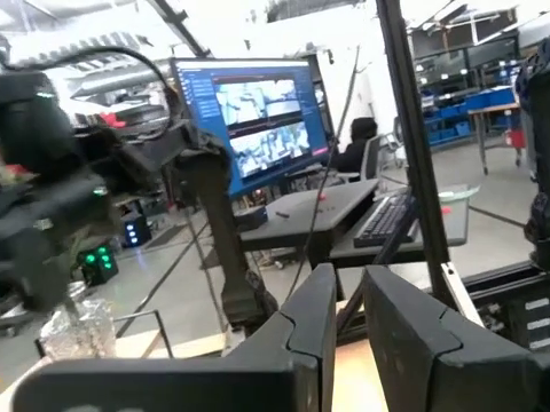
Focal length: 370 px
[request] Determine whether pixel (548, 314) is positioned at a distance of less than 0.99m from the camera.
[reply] Yep
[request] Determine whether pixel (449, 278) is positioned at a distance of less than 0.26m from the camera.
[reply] Nope
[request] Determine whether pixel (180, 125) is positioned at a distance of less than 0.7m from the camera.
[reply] Yep
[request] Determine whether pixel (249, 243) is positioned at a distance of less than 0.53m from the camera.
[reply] Nope
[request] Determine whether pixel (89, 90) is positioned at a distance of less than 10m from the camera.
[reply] Yep
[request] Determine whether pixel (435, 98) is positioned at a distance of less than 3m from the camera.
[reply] Nope
